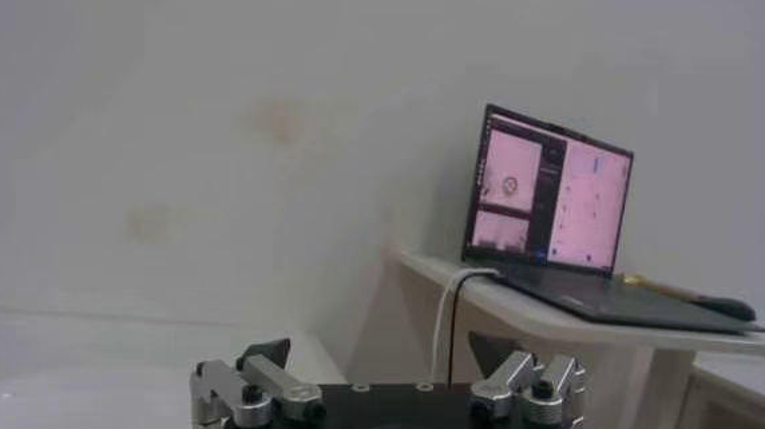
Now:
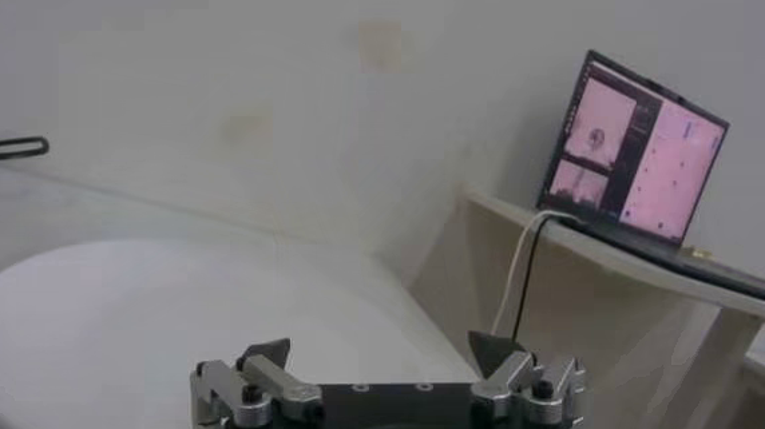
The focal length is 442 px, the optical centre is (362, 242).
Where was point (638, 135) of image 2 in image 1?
[550, 176]
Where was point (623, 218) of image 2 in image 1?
[551, 256]
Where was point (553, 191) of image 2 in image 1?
[475, 243]
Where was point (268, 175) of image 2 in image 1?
[182, 267]
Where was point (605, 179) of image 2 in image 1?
[525, 223]
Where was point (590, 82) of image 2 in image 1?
[494, 133]
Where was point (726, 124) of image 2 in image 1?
[631, 154]
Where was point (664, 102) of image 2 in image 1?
[568, 142]
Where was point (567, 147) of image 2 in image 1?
[482, 198]
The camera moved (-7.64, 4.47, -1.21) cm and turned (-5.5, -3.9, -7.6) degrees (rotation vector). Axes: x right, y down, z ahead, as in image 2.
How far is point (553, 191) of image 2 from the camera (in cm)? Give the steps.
In image 1: (475, 243)
Lens distortion: small
With the camera's turn undone = (475, 243) rotated by (5.5, 3.9, 7.6) degrees = (510, 218)
Parallax in x = 510 - 553 = -43 px
Pixels from centre = 510 - 362 = 148 px
Depth = (focal length · move right - pixels from centre · move ahead) / parallax = (442 · (-7.64) - 148 · (-1.21)) / (-43) = (-3376.88 - (-179.08)) / (-43) = -3197.8 / (-43) = 74.4 cm
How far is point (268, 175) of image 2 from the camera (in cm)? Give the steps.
In image 1: (182, 267)
Lens distortion: small
With the camera's turn undone = (182, 267) rotated by (5.5, 3.9, 7.6) degrees = (217, 203)
Parallax in x = 217 - 268 = -51 px
Pixels from centre = 217 - 362 = -145 px
Depth = (focal length · move right - pixels from centre · move ahead) / parallax = (442 · (-7.64) - (-145) · (-1.21)) / (-51) = (-3376.88 - 175.45) / (-51) = -3552.33 / (-51) = 69.7 cm
